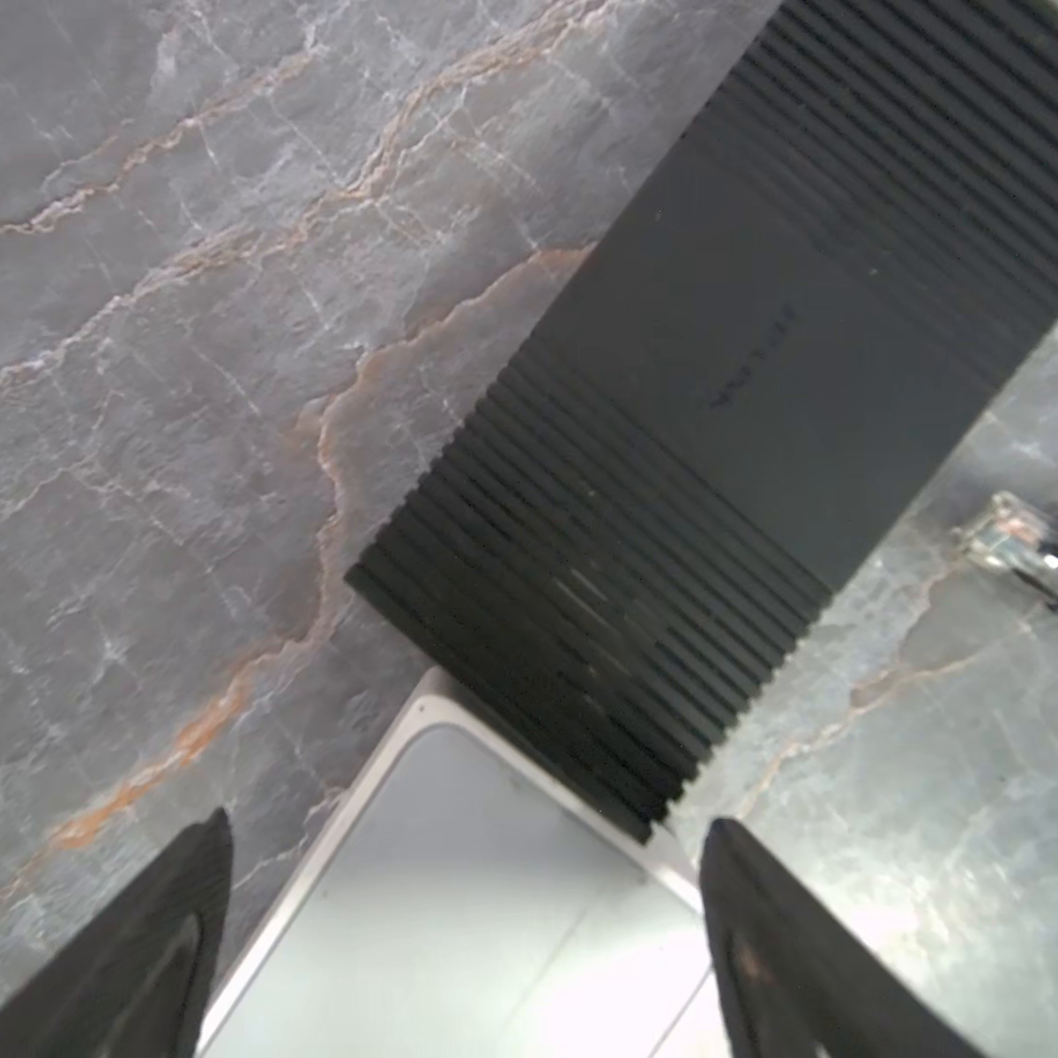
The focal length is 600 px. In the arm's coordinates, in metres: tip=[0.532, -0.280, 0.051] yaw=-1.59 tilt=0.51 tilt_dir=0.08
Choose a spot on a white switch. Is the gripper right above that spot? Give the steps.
White switch: at (466, 915)
Where the gripper would land: (454, 787)
Gap right in the picture ≈ 0.001 m
Gap up in the picture ≈ -0.025 m
Picture right, in the arm's axes = (cos(yaw), sin(yaw)) = (cos(-1.59), sin(-1.59)) = (-0.019, -1.000)
Picture up, in the arm's axes = (-sin(yaw), cos(yaw)) = (1.000, -0.019)
Move = gap right · picture right + gap up · picture up = 0.001 · (-0.019, -1.000) + (-0.025) · (1.000, -0.019) = (-0.025, -0.001) m
Target = tip + move = (0.532, -0.280) + (-0.025, -0.001) = (0.507, -0.281) m
Length of the move = √((-0.025)² + (-0.001)²) = 0.025 m
Lined up (within 0.02 m)? 0.025 ≥ 0.02, so no
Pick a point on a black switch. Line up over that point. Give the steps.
Black switch: at (740, 411)
Where the gripper would land: (454, 787)
Gap right in the picture ≈ 0.047 m
Gap up in the picture ≈ 0.067 m
Picture right, in the arm's axes = (cos(yaw), sin(yaw)) = (cos(-1.59), sin(-1.59)) = (-0.019, -1.000)
Picture up, in the arm's axes = (-sin(yaw), cos(yaw)) = (1.000, -0.019)
Move = gap right · picture right + gap up · picture up = 0.047 · (-0.019, -1.000) + 0.067 · (1.000, -0.019) = (0.066, -0.048) m
Target = tip + move = (0.532, -0.280) + (0.066, -0.048) = (0.598, -0.328) m
Length of the move = √(0.066² + (-0.048)²) = 0.082 m
Already lined up (within 0.02 m)? 0.082 ≥ 0.02, so no
